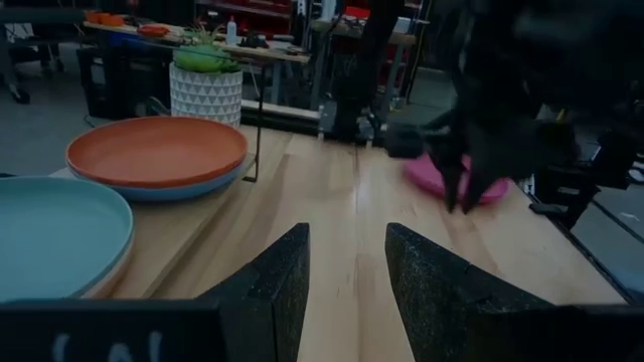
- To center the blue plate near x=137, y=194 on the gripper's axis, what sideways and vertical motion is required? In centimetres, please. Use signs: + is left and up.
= [20.5, -7.0]
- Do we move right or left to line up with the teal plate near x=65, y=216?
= left
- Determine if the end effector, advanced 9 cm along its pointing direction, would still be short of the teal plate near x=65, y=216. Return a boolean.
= True
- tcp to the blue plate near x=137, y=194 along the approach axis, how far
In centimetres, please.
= 21.5
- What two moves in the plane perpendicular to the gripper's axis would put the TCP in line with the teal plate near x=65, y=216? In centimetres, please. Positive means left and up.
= [25.6, -7.8]
